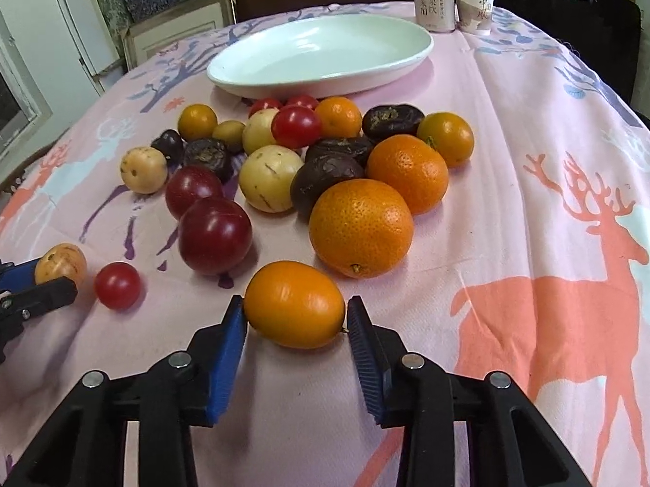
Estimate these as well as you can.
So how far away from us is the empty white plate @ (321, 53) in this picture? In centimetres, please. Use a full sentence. In this image, the depth of the empty white plate @ (321, 53) is roughly 33.5 cm.
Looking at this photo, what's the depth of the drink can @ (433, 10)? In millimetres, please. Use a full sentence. From the viewpoint of this photo, the drink can @ (433, 10) is 328 mm away.
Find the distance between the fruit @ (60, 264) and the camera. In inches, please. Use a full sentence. From the lens, the fruit @ (60, 264) is about 5.7 in away.
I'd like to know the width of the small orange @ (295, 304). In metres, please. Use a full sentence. Edge to edge, the small orange @ (295, 304) spans 0.041 m.
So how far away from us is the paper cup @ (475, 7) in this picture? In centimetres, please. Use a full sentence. The paper cup @ (475, 7) lies at roughly 30.2 cm from the camera.
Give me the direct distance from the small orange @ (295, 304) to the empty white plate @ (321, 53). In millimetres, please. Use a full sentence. Measured in 3D, the distance from the small orange @ (295, 304) to the empty white plate @ (321, 53) is 337 mm.
